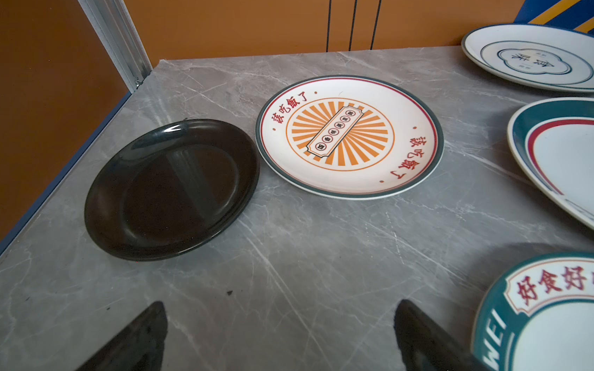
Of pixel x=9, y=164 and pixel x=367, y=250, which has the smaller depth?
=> Pixel x=367, y=250 sits closer.
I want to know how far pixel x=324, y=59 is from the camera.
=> Roughly 367 mm.
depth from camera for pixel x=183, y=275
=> Its depth is about 168 mm.
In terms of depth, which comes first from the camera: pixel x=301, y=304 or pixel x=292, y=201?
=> Pixel x=301, y=304.
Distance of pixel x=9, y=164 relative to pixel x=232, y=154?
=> Around 212 mm, point to point.
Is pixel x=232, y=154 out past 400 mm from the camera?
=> Nope.
